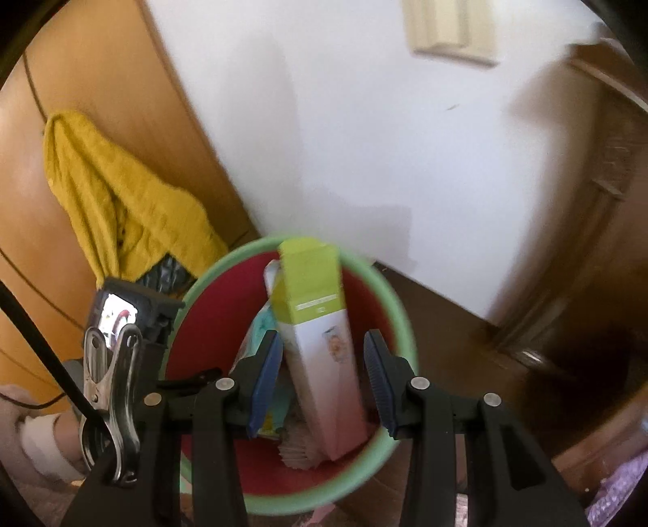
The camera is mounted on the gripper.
What is the depth value of the point at (450, 88)? No need to be exact. Answer: 219 mm
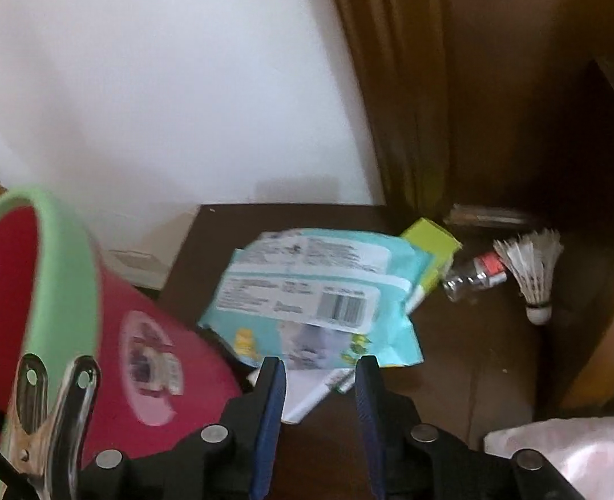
What is the depth value of the point at (397, 45)? No need to be exact. Answer: 198 mm
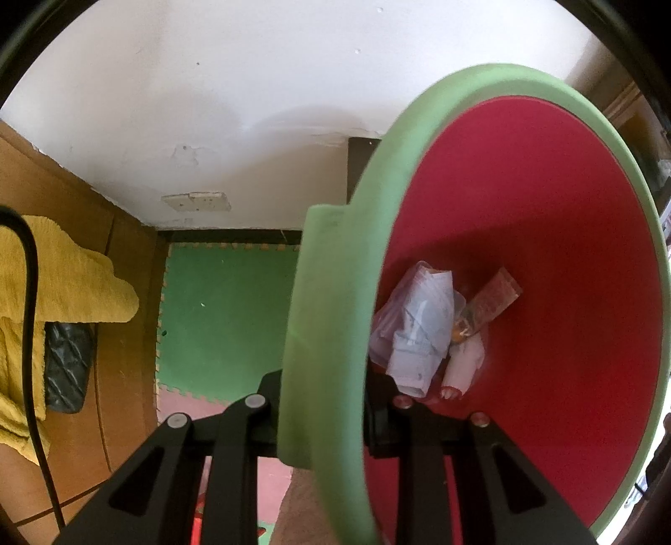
What is the depth value of the point at (310, 141)? No need to be exact. Answer: 336 mm
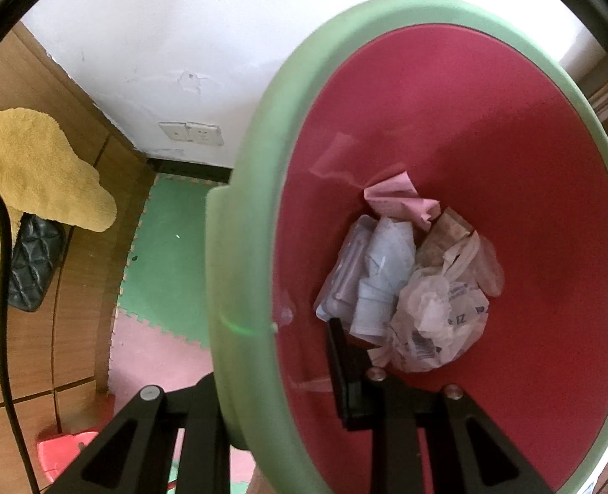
What is the depth value of the point at (422, 196)? No need to be exact. Answer: 230 mm
